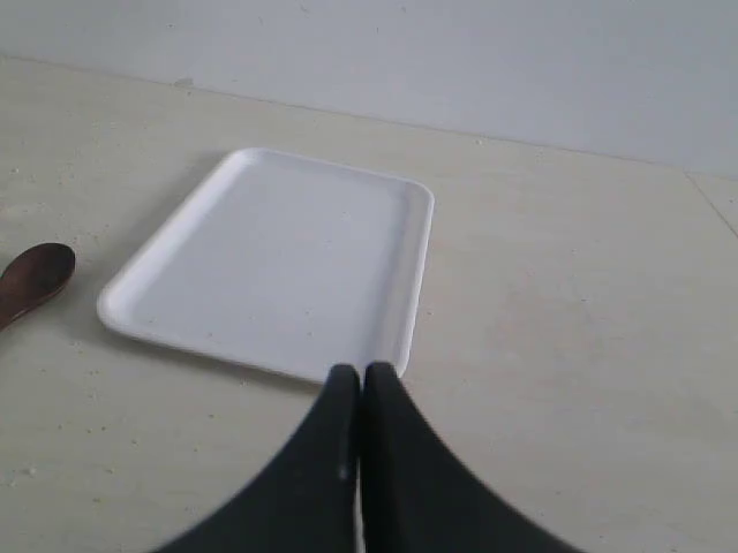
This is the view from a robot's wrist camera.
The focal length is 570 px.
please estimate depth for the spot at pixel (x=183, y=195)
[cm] 47.4
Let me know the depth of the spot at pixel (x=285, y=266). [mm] 420
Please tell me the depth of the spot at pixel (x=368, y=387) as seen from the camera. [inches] 4.1
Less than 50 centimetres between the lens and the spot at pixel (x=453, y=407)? Yes.
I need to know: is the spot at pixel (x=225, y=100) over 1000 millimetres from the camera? No.
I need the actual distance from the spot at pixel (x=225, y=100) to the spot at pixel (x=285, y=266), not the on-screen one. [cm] 30.2
